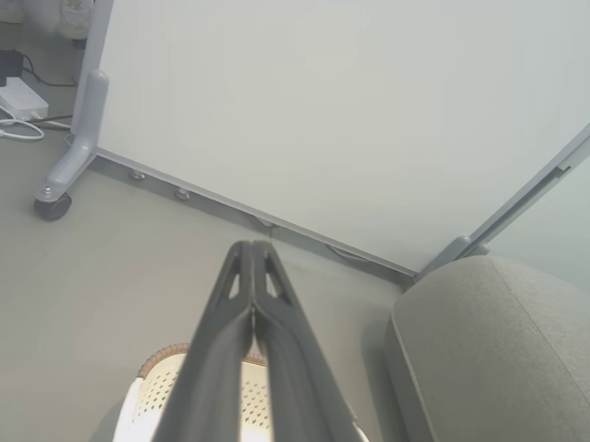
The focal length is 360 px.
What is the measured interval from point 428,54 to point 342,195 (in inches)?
13.19

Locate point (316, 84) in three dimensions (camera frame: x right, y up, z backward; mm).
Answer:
(40, 253, -652)

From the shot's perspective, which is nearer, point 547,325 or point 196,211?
point 547,325

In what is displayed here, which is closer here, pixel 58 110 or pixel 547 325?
pixel 547 325

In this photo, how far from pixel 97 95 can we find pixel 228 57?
254mm

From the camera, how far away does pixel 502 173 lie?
833 millimetres

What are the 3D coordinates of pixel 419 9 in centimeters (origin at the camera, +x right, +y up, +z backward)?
(20.5, 34.9, -58.3)

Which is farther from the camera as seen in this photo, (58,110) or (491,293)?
(58,110)

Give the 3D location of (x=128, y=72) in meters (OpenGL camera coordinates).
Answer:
(-0.298, 0.267, -0.596)

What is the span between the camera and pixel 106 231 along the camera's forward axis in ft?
2.097

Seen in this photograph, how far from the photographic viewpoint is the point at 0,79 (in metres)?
0.731

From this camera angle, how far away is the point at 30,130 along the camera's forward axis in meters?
0.720

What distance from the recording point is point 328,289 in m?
0.858

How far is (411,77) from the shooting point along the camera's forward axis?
66.2 centimetres

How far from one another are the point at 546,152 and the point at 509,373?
1.730ft

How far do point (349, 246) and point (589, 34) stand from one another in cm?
63.1

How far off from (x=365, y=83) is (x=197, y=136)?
33.8 centimetres

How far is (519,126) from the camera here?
2.479 feet

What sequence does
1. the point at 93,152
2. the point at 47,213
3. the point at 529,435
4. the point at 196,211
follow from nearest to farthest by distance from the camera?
the point at 529,435, the point at 47,213, the point at 93,152, the point at 196,211

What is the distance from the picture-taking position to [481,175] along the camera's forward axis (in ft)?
2.725

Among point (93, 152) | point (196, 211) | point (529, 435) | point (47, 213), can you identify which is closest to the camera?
point (529, 435)

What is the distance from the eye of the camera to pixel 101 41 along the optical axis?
1.826ft

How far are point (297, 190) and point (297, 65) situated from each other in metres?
0.281
